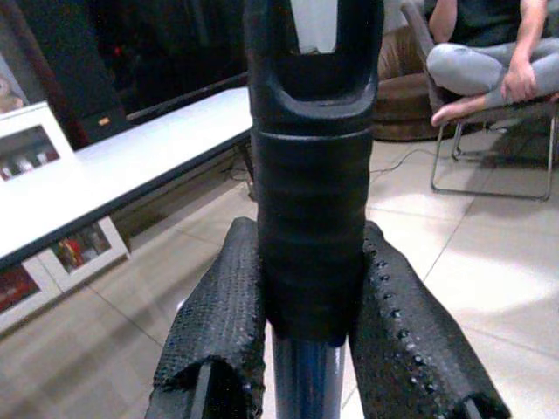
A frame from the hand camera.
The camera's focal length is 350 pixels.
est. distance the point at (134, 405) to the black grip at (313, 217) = 118.9 cm
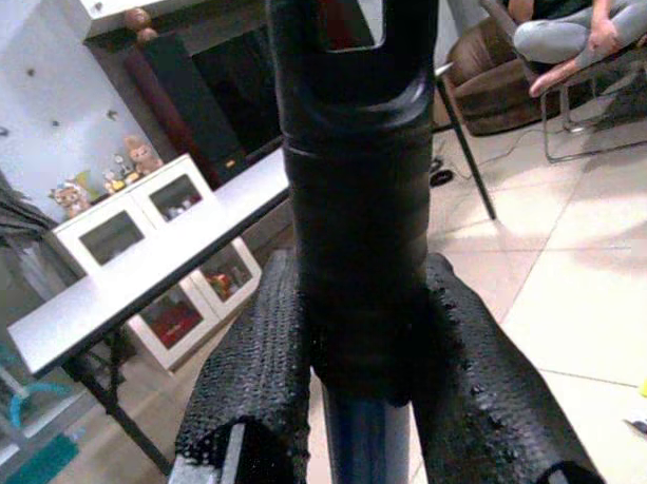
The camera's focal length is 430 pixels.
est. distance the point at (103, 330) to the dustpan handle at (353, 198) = 93.0 cm
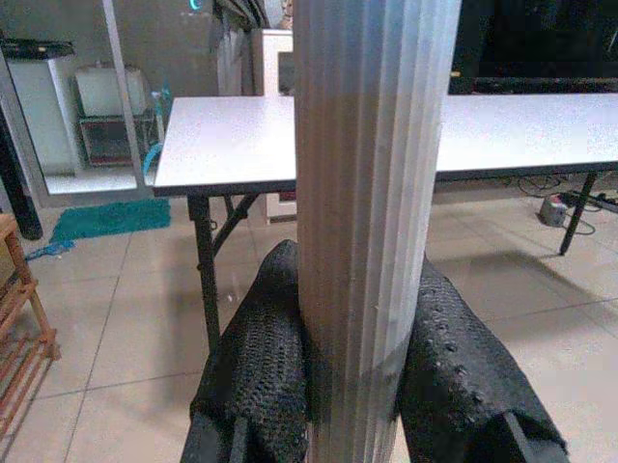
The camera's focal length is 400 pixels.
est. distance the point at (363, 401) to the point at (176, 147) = 72.1 cm
